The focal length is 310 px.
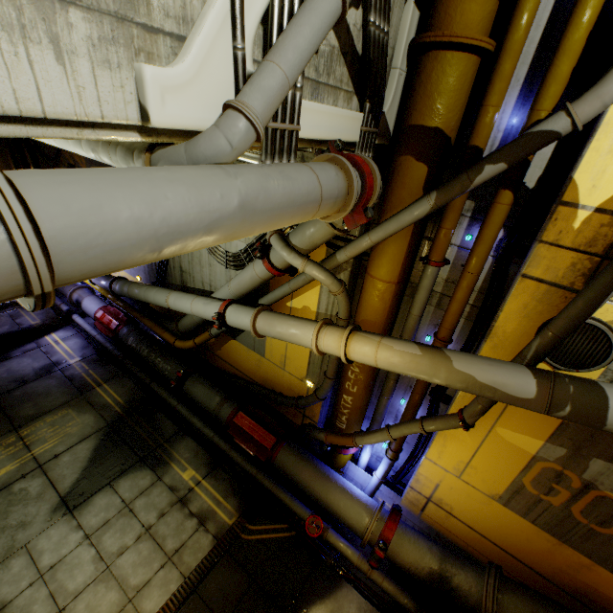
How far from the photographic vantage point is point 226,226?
6.25 feet

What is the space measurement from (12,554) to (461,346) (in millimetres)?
8964

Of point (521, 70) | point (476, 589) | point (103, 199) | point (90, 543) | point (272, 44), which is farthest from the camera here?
point (90, 543)

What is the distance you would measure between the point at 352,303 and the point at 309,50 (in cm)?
464

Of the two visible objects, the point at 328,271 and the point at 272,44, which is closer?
the point at 272,44

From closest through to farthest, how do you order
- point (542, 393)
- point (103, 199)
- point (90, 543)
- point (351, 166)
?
point (103, 199) → point (351, 166) → point (542, 393) → point (90, 543)

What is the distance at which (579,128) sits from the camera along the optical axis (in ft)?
9.96

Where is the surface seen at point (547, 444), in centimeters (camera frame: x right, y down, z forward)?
(367, 211, 467)

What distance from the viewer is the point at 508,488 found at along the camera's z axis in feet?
17.5

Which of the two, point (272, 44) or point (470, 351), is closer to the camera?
point (272, 44)

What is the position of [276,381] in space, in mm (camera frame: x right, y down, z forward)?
(-803, 2001, 8156)

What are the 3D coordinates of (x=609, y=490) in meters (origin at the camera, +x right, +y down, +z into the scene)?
(4.34, 2.64, 4.39)

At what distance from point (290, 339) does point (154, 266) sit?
657 centimetres

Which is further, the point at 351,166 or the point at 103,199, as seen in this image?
the point at 351,166

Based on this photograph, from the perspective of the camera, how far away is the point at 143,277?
10477 millimetres

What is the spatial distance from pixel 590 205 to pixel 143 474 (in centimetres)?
934

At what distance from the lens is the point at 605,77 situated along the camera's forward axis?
2822 millimetres

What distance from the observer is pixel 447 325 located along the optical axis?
16.2ft

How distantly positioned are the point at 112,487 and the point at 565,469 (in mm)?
8631

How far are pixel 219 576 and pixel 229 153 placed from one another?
716 centimetres

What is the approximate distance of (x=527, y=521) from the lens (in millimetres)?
5328

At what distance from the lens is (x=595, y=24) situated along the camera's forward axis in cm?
326

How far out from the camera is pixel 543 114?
3438 millimetres
